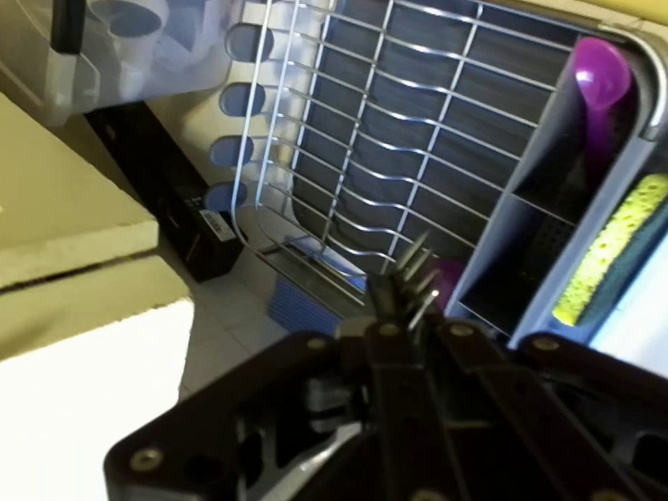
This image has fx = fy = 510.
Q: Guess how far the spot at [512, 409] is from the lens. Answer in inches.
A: 3.7 inches
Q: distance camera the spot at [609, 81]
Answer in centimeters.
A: 30.7 centimeters
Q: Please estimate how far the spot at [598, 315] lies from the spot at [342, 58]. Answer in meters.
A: 0.347 meters
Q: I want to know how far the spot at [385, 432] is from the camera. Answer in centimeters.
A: 8.5 centimeters
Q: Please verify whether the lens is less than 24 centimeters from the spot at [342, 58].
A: No
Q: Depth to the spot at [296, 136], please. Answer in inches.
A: 23.9 inches
